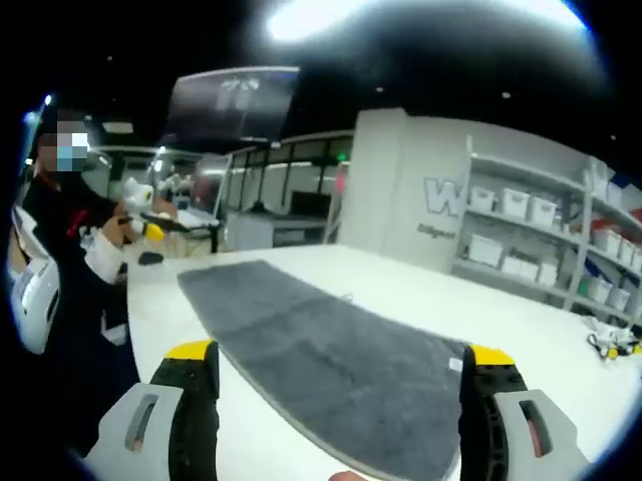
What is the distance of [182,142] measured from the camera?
62.9 cm

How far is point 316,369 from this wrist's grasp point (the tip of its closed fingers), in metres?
0.202

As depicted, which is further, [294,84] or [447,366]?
[294,84]

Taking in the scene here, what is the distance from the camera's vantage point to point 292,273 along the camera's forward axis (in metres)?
0.707

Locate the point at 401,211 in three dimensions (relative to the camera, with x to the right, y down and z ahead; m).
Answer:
(0.917, -0.515, 2.803)

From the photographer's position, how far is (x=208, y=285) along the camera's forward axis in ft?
1.575

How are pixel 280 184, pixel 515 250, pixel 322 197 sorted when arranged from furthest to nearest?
pixel 280 184 → pixel 322 197 → pixel 515 250

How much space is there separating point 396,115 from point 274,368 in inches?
125.64

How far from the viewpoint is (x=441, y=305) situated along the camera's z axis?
23.77 inches

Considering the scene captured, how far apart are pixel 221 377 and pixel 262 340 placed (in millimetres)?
111

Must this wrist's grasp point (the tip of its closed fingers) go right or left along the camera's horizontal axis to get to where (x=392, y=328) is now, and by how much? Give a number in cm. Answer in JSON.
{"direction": "right", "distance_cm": 11.5}

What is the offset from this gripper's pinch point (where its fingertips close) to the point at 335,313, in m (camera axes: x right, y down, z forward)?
(-0.010, 0.089, 0.341)

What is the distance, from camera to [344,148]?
376.5 centimetres

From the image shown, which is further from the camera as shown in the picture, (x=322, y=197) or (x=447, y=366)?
(x=322, y=197)

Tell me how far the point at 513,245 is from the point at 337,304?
2.637 metres

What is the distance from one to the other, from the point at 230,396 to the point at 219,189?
2.184 feet

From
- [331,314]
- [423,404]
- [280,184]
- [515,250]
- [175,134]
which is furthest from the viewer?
[280,184]

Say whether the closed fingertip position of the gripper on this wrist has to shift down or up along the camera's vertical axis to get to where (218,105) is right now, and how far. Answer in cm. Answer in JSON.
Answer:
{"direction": "up", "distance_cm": 61.8}

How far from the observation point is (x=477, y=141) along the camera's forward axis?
6.842 ft

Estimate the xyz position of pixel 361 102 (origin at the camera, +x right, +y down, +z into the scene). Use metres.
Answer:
(0.410, -2.261, 2.698)

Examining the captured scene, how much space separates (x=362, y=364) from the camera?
0.306m

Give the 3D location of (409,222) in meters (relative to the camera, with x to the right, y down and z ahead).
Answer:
(1.014, -0.359, 2.757)

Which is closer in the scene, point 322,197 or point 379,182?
point 379,182

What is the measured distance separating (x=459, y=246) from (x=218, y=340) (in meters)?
2.627

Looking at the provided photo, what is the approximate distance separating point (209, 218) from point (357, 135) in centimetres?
280.0

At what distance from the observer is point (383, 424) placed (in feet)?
0.616

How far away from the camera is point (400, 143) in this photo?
2.579 meters
